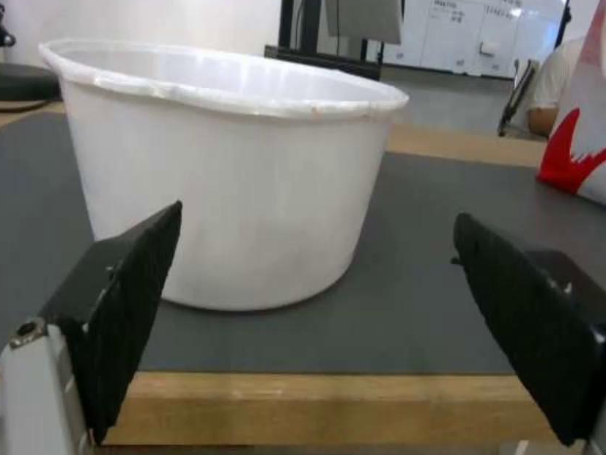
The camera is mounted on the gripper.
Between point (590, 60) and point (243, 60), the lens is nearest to point (243, 60).
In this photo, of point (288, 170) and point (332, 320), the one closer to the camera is point (288, 170).
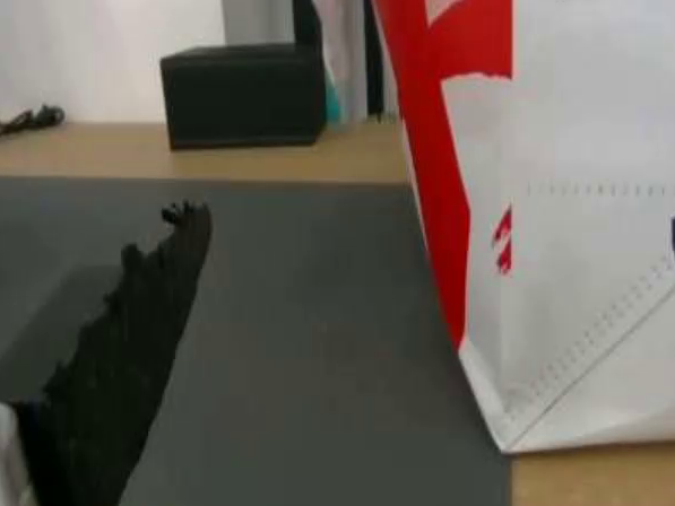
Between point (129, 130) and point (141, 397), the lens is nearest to point (141, 397).
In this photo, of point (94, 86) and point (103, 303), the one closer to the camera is point (103, 303).
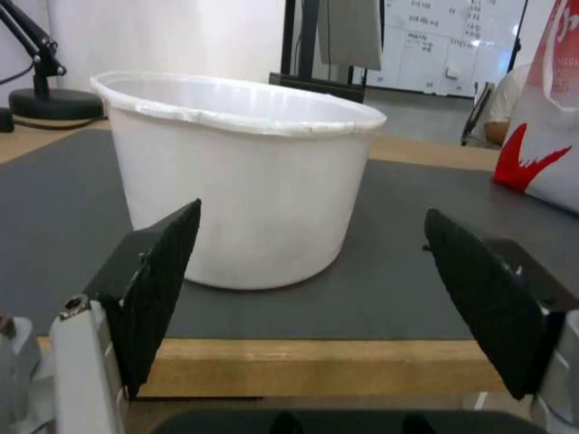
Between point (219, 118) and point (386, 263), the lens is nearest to point (219, 118).
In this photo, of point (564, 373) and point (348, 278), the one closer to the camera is point (564, 373).
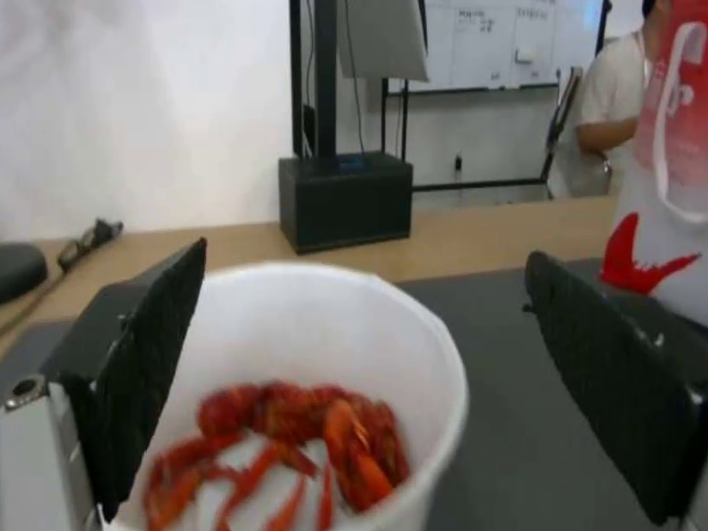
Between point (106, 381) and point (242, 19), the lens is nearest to point (106, 381).
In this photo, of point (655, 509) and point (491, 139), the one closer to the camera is point (655, 509).
